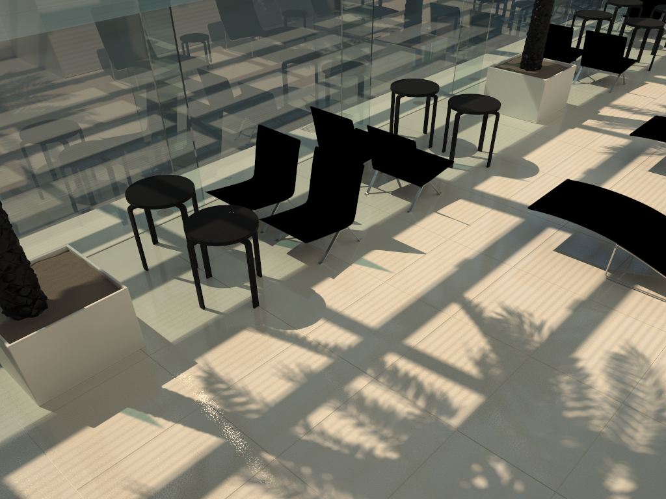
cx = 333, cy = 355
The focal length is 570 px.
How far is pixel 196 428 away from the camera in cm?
439

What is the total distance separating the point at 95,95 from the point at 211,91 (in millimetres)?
1366

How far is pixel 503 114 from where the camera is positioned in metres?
9.18

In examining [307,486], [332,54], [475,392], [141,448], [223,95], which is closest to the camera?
[307,486]

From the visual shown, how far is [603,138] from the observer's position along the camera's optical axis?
27.7 feet

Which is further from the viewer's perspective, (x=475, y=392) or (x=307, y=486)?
(x=475, y=392)

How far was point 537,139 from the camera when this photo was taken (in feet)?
27.7

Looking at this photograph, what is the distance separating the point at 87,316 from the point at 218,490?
1.78 metres

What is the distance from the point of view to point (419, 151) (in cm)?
732

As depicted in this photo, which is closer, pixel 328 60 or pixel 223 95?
pixel 223 95

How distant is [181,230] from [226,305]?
63.0 inches

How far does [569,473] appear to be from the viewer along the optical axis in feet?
13.3

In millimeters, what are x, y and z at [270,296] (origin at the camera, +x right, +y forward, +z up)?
(-616, 5625, 579)

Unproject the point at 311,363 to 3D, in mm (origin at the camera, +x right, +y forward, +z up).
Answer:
(-189, 4910, -75)

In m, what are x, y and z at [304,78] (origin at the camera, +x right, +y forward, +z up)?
(-0.36, 7.25, 3.53)

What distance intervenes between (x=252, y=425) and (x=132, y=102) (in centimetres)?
366

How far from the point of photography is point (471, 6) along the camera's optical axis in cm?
886

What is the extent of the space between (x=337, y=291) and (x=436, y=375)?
57.4 inches

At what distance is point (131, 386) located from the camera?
15.5 ft

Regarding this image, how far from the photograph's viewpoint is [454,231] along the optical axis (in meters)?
6.51

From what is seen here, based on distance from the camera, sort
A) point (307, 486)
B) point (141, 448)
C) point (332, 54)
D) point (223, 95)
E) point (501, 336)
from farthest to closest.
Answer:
point (332, 54)
point (223, 95)
point (501, 336)
point (141, 448)
point (307, 486)

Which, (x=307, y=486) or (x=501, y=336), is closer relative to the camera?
(x=307, y=486)

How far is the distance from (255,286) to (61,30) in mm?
2779
